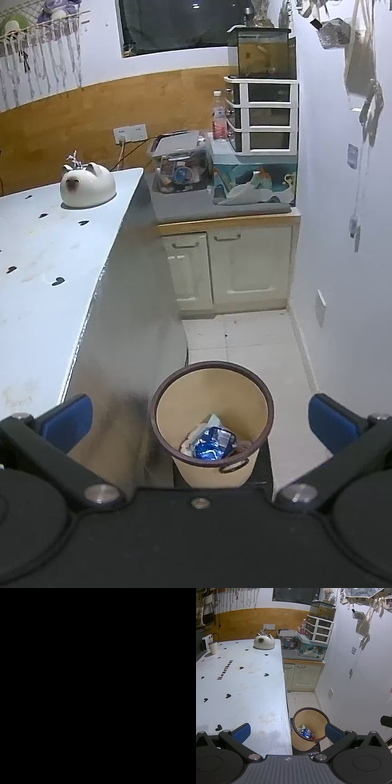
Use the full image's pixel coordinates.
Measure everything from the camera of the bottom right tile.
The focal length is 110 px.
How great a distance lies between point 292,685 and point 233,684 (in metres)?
1.07

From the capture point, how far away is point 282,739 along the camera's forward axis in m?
0.32

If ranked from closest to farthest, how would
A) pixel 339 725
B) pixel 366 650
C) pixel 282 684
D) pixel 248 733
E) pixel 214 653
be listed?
pixel 248 733 < pixel 282 684 < pixel 366 650 < pixel 214 653 < pixel 339 725

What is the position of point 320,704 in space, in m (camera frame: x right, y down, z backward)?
(0.342, 0.237, -1.399)

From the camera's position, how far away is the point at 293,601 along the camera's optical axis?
1312mm

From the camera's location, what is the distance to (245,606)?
47.42 inches

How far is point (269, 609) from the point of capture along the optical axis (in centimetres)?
131.2

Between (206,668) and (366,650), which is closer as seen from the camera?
(206,668)

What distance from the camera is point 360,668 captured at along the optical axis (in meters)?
0.72

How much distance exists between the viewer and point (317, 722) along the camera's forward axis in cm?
77.0

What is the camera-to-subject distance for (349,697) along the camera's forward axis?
86.0 cm

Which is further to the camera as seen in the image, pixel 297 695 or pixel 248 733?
pixel 297 695

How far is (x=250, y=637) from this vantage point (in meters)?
1.51

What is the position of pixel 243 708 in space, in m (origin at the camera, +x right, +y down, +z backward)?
(-0.187, 0.082, -0.382)

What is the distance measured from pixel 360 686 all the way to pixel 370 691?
0.10 m

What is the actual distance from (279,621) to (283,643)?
434 mm

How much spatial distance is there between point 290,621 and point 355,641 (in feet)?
3.49
